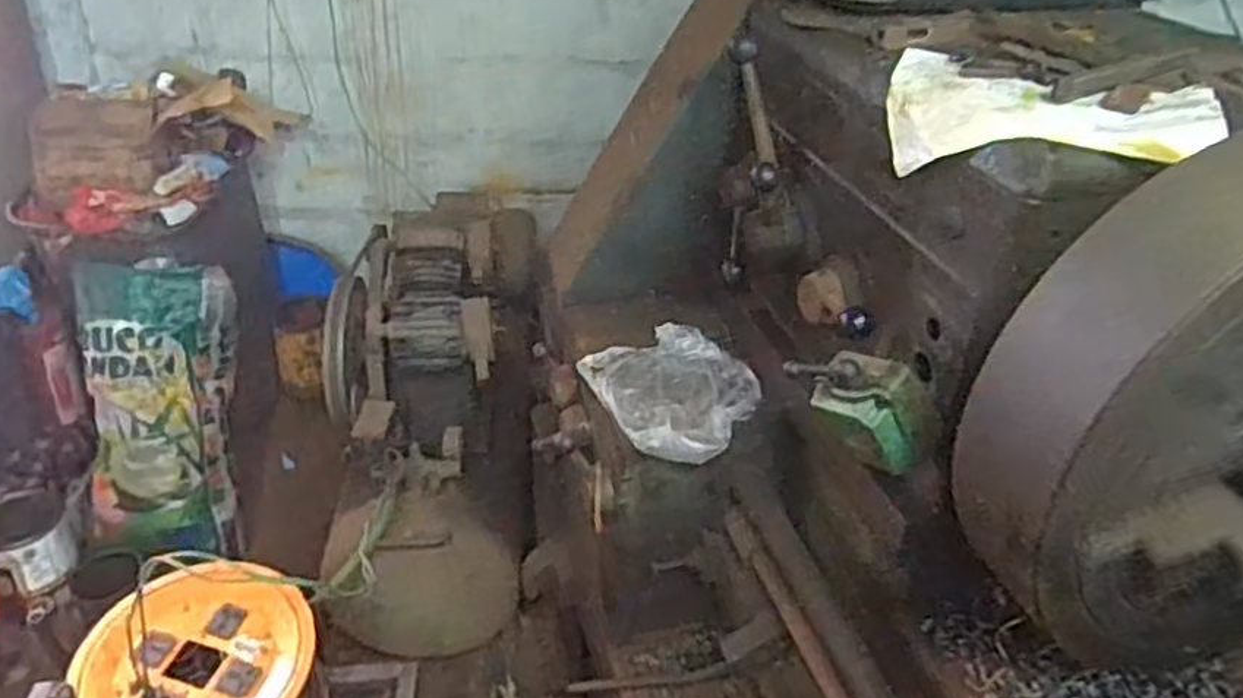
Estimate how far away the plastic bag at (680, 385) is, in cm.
118.3
